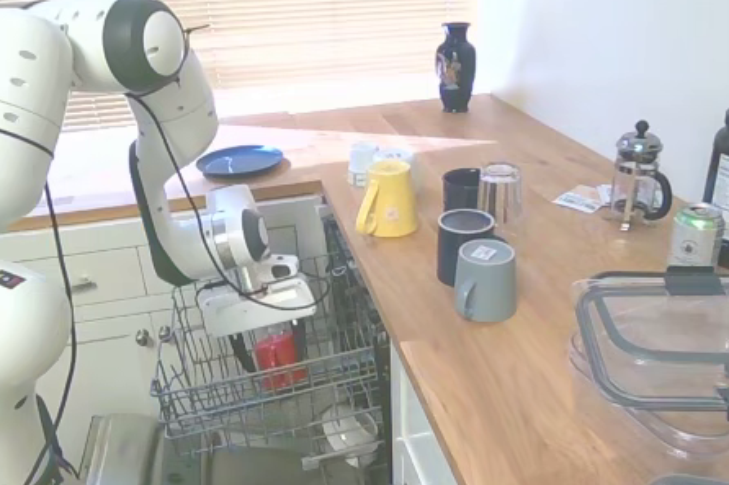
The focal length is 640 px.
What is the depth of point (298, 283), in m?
1.10
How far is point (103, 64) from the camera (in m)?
0.67
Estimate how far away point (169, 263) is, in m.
0.98
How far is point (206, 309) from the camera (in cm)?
111.5
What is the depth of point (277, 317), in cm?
111.8
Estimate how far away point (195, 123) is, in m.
0.84
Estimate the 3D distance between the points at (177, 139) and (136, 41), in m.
0.20
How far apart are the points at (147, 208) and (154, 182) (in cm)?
5.2
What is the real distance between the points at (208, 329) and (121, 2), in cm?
62.6
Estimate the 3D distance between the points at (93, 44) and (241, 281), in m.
0.52
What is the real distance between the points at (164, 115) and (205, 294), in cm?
41.3
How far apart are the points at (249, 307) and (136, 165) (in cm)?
35.1
